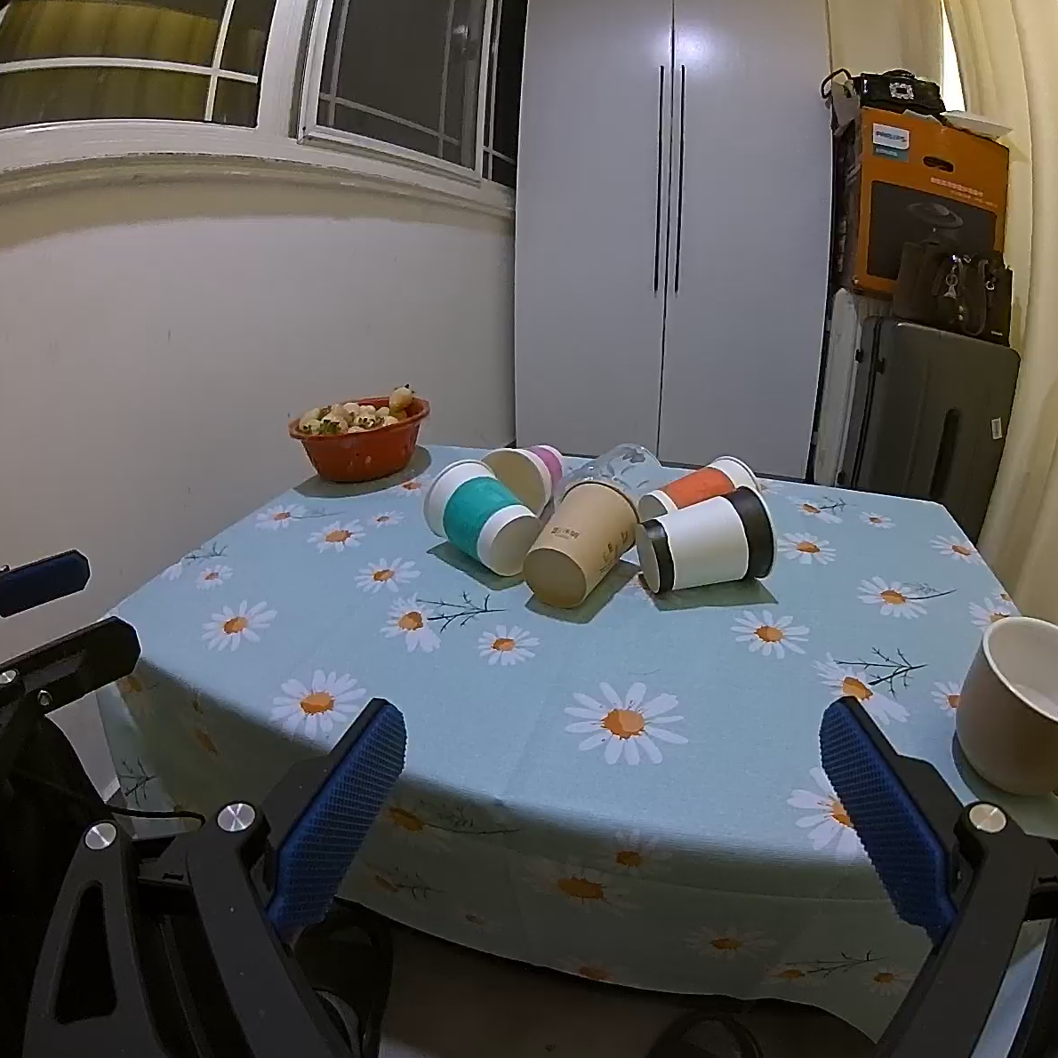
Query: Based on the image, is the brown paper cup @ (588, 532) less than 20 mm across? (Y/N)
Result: N
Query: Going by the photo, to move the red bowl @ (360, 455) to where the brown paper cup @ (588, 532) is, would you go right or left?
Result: right
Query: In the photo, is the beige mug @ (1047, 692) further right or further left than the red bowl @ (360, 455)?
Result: right
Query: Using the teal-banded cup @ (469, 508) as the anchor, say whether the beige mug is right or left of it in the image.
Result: right
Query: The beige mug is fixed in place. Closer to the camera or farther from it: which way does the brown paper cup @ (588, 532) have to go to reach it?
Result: closer
